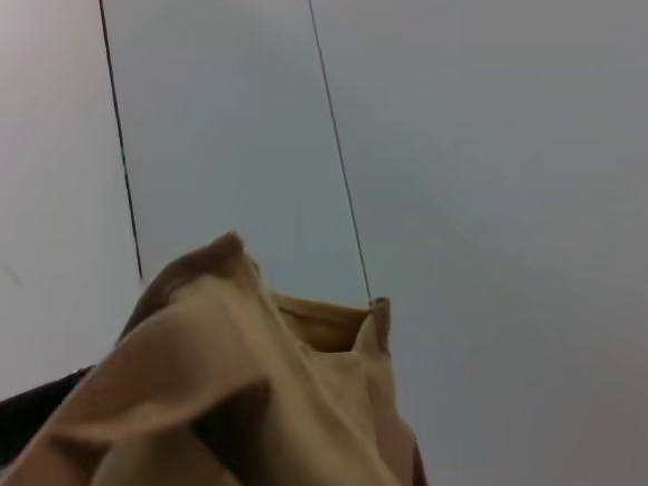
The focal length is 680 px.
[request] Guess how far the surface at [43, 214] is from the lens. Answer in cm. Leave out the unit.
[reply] 90
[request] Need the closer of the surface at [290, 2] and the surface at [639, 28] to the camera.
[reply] surface at [639, 28]
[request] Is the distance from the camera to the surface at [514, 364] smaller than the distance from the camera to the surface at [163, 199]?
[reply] yes
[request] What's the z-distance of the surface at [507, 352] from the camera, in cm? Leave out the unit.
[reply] 57
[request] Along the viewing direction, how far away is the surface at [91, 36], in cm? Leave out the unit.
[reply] 100
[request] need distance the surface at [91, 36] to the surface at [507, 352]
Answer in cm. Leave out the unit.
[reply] 76
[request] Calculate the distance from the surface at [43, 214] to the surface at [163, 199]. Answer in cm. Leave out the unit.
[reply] 15
